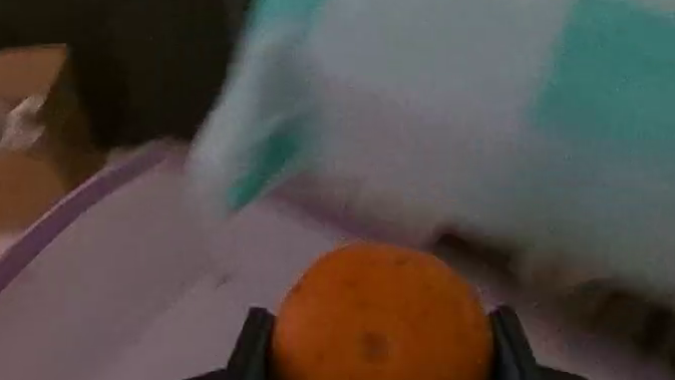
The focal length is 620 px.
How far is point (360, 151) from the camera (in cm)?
18.1
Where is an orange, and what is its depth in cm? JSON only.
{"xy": [384, 339], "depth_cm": 10.0}
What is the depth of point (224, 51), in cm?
86.8
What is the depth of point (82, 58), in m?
0.854
